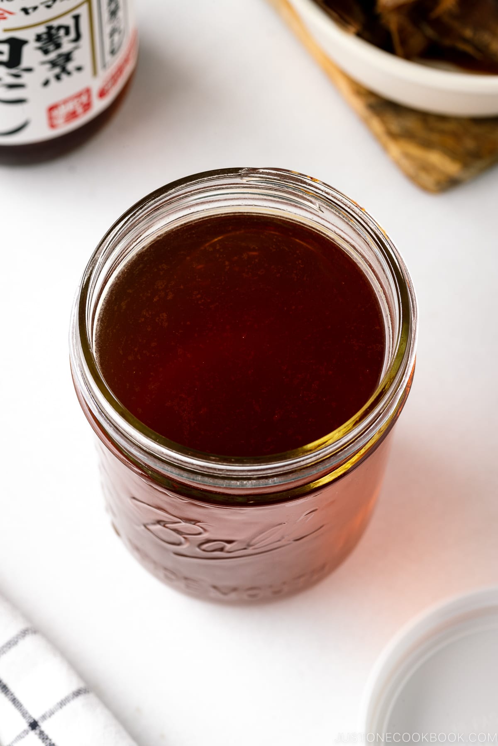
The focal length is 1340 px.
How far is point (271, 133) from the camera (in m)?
0.448
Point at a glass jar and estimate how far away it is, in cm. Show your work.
Location: (243, 494)
Opposite edges: (231, 598), (261, 168)
Span in the image = sqrt((261 - 231)^2 + (598 - 168)^2) = 431 px
True span ≈ 10.8 cm
Distance from the camera = focal length * true span / span in the image = 1340 * 10.8 / 431 = 33.6 cm
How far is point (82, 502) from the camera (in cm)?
39.8
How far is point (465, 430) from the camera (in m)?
0.406
